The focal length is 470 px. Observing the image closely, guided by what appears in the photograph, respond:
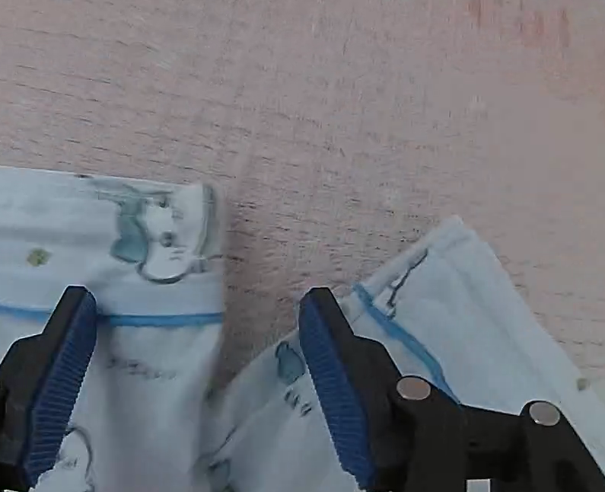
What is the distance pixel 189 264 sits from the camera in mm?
125

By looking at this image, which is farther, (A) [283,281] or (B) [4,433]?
(A) [283,281]

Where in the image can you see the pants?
[447,291]

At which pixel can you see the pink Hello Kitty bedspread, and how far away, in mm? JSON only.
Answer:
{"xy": [119, 24], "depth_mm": 146}

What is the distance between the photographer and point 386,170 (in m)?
0.152

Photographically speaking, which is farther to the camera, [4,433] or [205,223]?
[205,223]

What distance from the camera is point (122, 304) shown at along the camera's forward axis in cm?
12.1

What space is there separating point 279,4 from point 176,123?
0.059 m

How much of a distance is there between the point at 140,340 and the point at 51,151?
7.2cm

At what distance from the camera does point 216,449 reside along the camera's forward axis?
13.0 centimetres

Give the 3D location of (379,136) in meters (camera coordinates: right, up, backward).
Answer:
(0.027, 0.035, -0.153)

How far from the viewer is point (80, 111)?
5.57 inches

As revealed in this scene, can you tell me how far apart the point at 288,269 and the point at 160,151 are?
0.183 ft

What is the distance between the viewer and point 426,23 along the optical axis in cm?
16.0

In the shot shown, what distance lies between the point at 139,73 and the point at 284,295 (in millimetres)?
89

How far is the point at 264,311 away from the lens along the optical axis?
14.3 centimetres

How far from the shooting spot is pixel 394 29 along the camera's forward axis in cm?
15.8

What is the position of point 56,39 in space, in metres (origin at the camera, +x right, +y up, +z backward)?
(-0.088, 0.075, -0.142)
